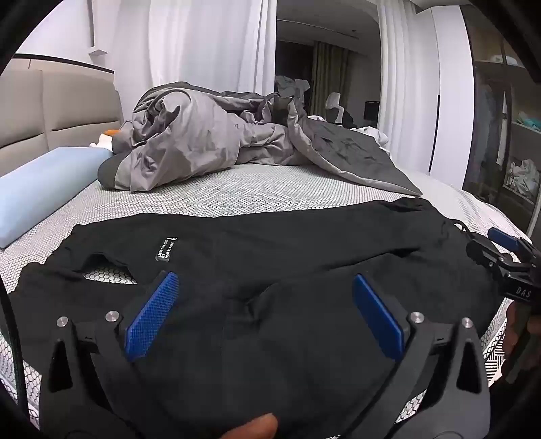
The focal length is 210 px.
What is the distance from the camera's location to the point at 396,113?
1.55m

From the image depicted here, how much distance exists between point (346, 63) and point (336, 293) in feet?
13.65

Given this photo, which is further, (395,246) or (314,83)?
(314,83)

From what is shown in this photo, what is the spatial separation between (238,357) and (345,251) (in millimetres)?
225

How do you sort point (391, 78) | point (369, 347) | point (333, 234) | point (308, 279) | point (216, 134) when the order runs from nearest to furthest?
point (369, 347) < point (308, 279) < point (333, 234) < point (216, 134) < point (391, 78)

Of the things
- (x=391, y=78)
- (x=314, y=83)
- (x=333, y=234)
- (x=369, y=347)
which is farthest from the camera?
(x=314, y=83)

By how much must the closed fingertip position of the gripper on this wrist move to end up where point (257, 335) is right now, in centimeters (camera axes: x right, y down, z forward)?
(-0.6, 6.6, 1.9)

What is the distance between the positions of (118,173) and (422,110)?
2464 millimetres

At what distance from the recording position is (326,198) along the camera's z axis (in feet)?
1.77

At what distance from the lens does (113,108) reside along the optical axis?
114.4cm

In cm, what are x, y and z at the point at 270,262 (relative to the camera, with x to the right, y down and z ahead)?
(0.7, 6.7, 27.3)

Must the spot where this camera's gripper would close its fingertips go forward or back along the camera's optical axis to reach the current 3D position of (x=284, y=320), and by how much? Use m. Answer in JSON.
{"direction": "forward", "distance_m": 0.032}

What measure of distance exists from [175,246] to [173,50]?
1.76 m

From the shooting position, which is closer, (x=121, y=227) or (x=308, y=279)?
(x=308, y=279)

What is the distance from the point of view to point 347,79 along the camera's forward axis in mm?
3020

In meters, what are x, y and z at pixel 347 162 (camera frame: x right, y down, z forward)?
(0.320, -0.196, 0.735)

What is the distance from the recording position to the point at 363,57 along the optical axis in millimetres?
2689

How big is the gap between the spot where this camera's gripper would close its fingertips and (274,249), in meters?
0.18

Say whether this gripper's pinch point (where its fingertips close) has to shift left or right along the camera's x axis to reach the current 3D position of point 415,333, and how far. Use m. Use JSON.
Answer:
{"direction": "right", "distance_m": 0.055}

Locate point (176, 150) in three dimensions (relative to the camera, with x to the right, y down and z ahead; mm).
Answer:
(-229, -163, 486)

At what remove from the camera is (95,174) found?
1.896 ft

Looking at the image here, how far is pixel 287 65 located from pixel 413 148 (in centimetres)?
268.7

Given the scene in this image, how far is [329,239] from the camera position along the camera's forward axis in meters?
0.33

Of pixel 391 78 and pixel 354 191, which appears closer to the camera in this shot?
pixel 354 191

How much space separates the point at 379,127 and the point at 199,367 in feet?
7.07

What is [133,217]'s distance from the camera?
34.0 centimetres

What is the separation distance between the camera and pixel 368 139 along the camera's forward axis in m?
1.04
